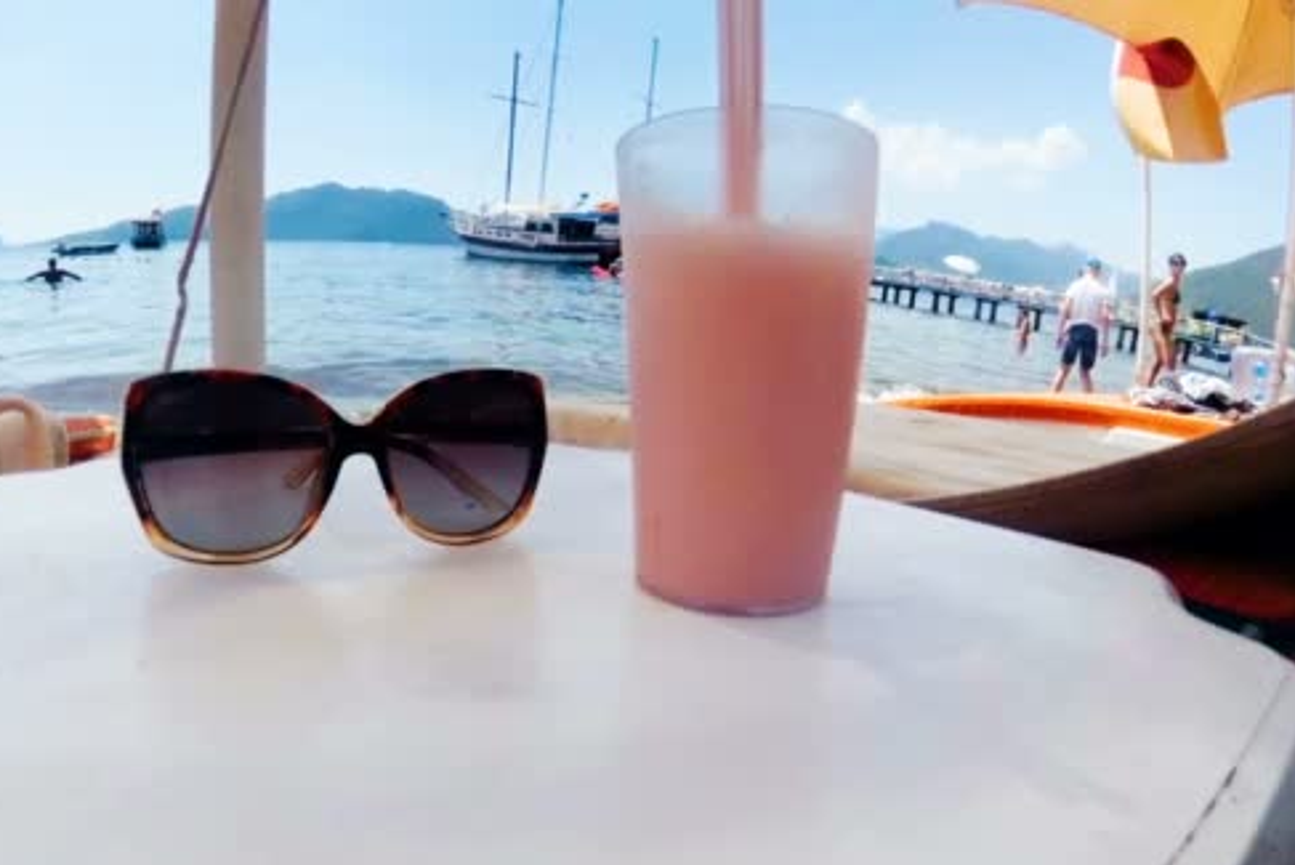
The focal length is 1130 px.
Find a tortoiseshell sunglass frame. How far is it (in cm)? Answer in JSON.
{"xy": [336, 451], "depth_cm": 39.1}
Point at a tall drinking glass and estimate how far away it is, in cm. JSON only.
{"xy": [745, 352], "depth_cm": 30.6}
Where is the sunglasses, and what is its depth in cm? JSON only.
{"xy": [299, 451], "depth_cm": 38.7}
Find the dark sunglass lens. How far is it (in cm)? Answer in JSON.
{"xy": [230, 461], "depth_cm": 38.3}
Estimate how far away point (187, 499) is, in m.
0.365
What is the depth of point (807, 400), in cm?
31.1
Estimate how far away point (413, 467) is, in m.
0.394
